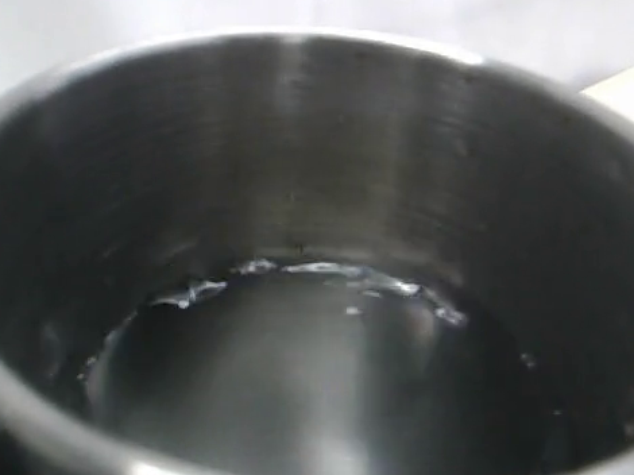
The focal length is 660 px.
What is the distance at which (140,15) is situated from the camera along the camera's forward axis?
0.343 m

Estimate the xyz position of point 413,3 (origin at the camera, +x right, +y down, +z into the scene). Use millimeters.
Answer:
(66, -161, 458)

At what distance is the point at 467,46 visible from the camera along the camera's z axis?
51.4 centimetres

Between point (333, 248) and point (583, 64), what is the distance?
1.888 ft

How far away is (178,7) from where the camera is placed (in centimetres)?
35.4

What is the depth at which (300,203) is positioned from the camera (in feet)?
0.449

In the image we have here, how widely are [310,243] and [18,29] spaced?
23.6cm

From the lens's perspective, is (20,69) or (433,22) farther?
(433,22)

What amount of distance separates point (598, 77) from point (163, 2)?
0.478 m

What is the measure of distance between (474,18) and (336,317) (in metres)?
0.421

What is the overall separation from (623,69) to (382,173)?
2.132 feet

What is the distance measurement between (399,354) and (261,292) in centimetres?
3.2

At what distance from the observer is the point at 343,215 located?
138 millimetres

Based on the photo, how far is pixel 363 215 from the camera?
0.450 ft

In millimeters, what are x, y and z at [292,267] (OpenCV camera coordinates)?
(-5, 7, 144)

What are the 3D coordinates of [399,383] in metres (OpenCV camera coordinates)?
(0.017, 0.030, 0.138)

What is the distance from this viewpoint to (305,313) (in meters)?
0.143

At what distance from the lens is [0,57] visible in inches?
12.17

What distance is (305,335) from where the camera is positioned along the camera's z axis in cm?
14.2
